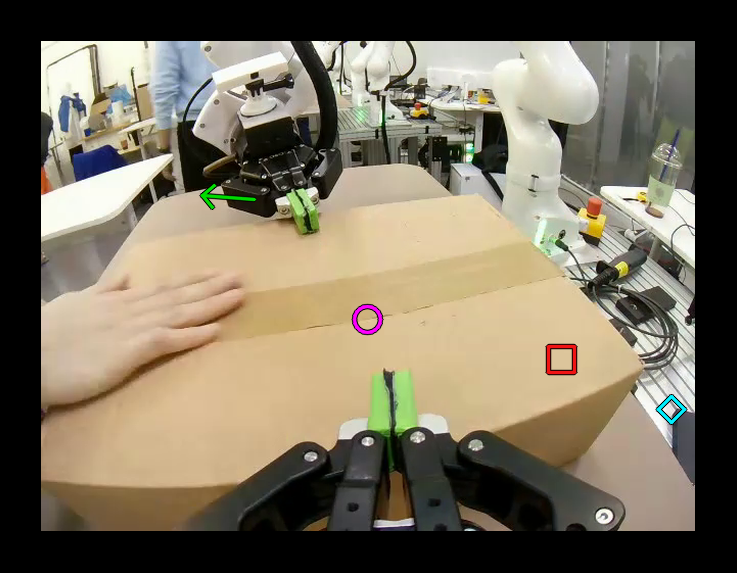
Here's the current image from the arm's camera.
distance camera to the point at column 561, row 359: 7.1 inches
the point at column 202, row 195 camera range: 27.9 inches
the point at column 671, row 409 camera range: 15.5 inches
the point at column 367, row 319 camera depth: 8.6 inches
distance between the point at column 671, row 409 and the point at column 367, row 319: 20.2 inches
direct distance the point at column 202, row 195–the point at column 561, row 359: 28.9 inches
